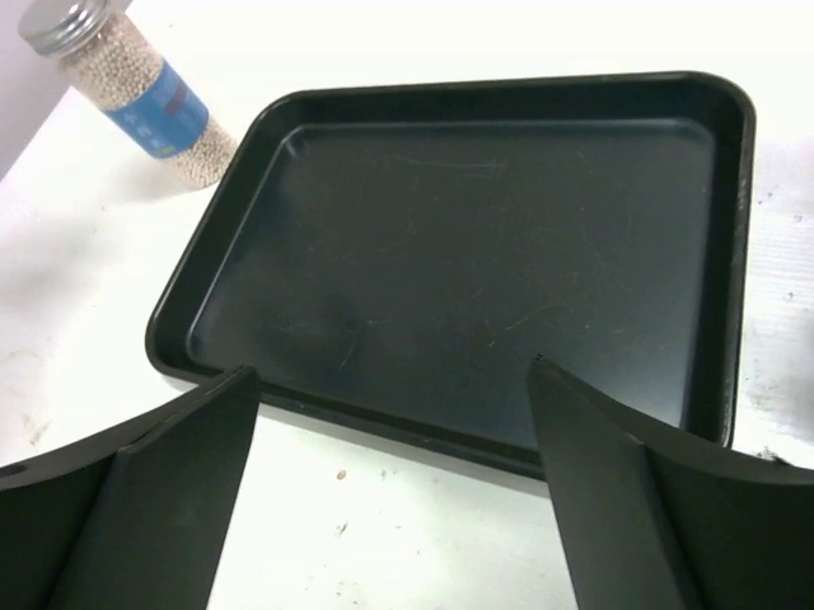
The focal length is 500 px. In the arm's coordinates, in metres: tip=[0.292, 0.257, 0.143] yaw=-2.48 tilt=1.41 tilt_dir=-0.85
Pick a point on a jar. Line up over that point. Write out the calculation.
Jar: at (92, 41)
Spot straight below the gripper: (474, 454)
Error right in the picture ≈ -0.197 m
Error up in the picture ≈ 0.246 m
Picture right, in the arm's axes = (cos(yaw), sin(yaw)) = (cos(-2.48), sin(-2.48)) = (-0.789, -0.614)
Picture up, in the arm's axes = (-sin(yaw), cos(yaw)) = (0.614, -0.789)
Move = error right · picture right + error up · picture up = -0.197 · (-0.789, -0.614) + 0.246 · (0.614, -0.789) = (0.306, -0.073) m
New position = tip + move = (0.292, 0.257) + (0.306, -0.073) = (0.598, 0.184) m
Length of the move = √(0.306² + (-0.073)²) = 0.315 m
Lined up before the move (within 0.02 m)? 0.315 ≥ 0.02, so no
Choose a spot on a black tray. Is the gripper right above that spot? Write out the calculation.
Black tray: at (400, 242)
Spot straight below the gripper: (474, 454)
Error right in the picture ≈ -0.042 m
Error up in the picture ≈ 0.144 m
Picture right, in the arm's axes = (cos(yaw), sin(yaw)) = (cos(-2.48), sin(-2.48)) = (-0.789, -0.614)
Picture up, in the arm's axes = (-sin(yaw), cos(yaw)) = (0.614, -0.789)
Move = error right · picture right + error up · picture up = -0.042 · (-0.789, -0.614) + 0.144 · (0.614, -0.789) = (0.122, -0.088) m
New position = tip + move = (0.292, 0.257) + (0.122, -0.088) = (0.414, 0.169) m
Length of the move = √(0.122² + (-0.088)²) = 0.150 m
Lined up (within 0.02 m)? 0.150 ≥ 0.02, so no
